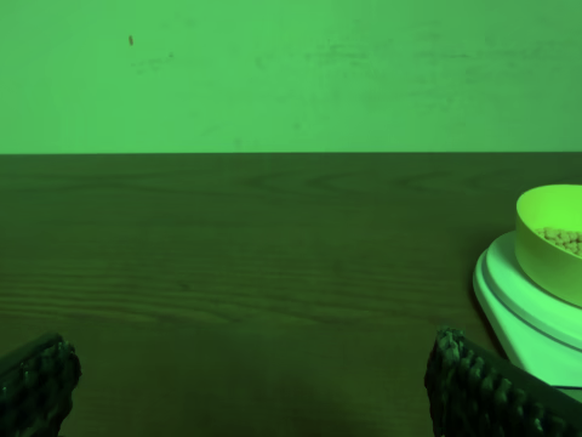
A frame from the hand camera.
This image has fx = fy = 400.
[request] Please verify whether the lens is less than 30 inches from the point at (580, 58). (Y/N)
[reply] Y
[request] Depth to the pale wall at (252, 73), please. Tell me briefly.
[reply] About 21.5 inches from the camera.
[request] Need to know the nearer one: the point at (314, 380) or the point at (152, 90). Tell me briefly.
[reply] I'd say the point at (314, 380).
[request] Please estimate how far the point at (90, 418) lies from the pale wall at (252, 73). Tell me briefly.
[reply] 18.0 inches
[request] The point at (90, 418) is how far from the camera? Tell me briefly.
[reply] Roughly 9.3 inches.
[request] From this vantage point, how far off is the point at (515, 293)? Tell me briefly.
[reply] About 11.8 inches from the camera.
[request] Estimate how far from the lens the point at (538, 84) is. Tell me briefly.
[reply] Close to 22.8 inches.
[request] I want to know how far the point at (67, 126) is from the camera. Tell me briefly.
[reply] Its depth is about 22.6 inches.
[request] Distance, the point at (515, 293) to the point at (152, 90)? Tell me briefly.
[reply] It's about 19.8 inches.
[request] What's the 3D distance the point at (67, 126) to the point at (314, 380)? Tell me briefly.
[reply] It comes to 21.0 inches.
